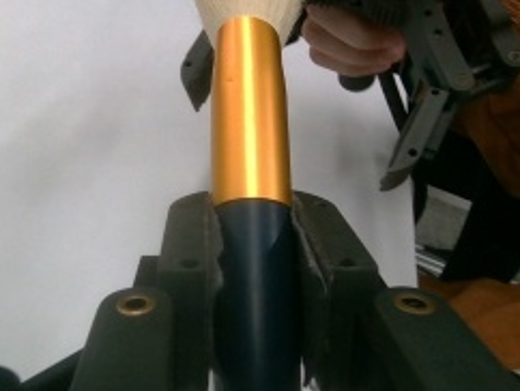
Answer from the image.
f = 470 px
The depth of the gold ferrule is 3 in.
